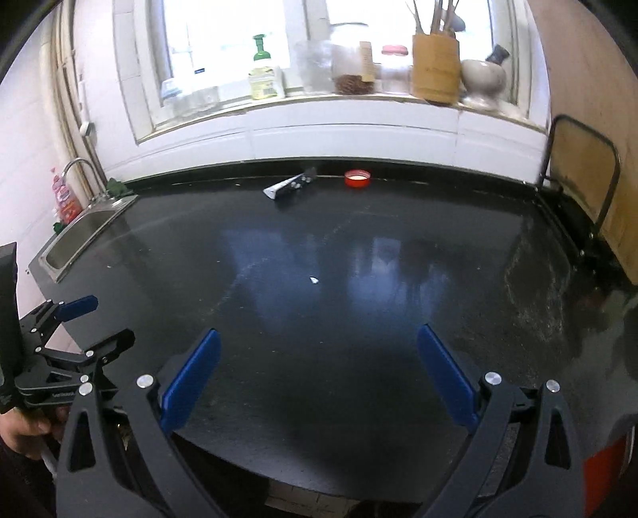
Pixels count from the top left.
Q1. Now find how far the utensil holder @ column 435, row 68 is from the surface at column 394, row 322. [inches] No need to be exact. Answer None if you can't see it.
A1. That's roughly 17 in.

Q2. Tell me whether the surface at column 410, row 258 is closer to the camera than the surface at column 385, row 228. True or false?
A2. True.

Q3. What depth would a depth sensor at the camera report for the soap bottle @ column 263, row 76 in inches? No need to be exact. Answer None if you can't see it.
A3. It's roughly 16 in from the lens.

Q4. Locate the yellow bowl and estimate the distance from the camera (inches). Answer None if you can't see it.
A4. None

